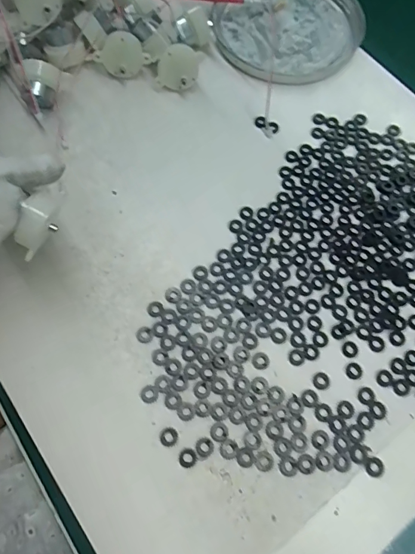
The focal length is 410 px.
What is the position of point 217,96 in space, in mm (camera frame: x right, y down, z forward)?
(8, -146, 327)

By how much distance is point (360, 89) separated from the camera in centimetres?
34.2

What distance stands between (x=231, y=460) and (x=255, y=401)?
3.6 centimetres

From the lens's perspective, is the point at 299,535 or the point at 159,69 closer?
the point at 299,535

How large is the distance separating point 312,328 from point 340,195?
10.5 centimetres

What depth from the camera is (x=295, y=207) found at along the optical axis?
0.304 m

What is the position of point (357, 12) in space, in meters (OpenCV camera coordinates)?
(0.134, -0.235, 0.361)

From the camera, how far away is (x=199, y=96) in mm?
327

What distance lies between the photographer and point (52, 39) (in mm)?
323

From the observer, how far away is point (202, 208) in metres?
0.299

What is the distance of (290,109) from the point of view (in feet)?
1.087

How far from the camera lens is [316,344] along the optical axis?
27.1cm

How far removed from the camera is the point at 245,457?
0.246 metres

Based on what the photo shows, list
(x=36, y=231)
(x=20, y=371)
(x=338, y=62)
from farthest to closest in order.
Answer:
(x=338, y=62)
(x=20, y=371)
(x=36, y=231)

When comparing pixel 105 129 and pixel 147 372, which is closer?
pixel 147 372

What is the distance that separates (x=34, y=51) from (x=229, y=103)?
6.43 inches

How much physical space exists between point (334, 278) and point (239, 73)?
0.189 metres

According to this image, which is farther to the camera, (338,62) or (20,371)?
(338,62)

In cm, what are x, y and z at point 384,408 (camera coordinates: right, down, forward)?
(10.8, 8.0, 26.0)

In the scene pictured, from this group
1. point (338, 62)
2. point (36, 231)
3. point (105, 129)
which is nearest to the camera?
point (36, 231)

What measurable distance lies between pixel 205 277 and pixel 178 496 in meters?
0.131

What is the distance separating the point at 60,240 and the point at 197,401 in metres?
0.142

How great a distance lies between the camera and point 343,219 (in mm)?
302
